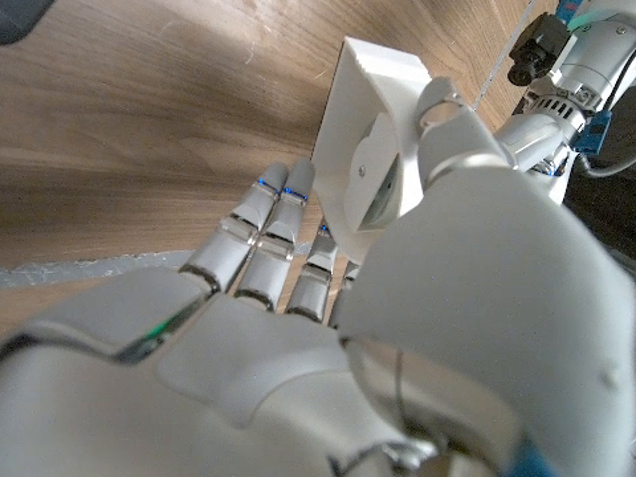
**I need to know if pixel (84, 110) is closer than 30 cm to the camera. Return JSON.**
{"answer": true}

**Depth of pixel (220, 180) from the viewer? Answer in centimetres. Return JSON.**
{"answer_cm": 26.1}

**From the camera, how far is pixel (141, 92)? Answer in centimetres. Return JSON.**
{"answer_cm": 19.2}

**Camera-to-pixel (143, 260) range? Answer in centimetres. Return JSON.**
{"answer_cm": 25.2}

**From where this photo was taken, how far away is pixel (21, 309)? Answer in centimetres. Return JSON.**
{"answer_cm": 21.0}

**So how far is pixel (130, 239) from pixel (256, 133)? Answer in centimetres. Return JSON.**
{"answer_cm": 12.9}

**Distance of pixel (256, 133) from the lens? Answer in centimetres. Return JSON.**
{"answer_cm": 26.1}

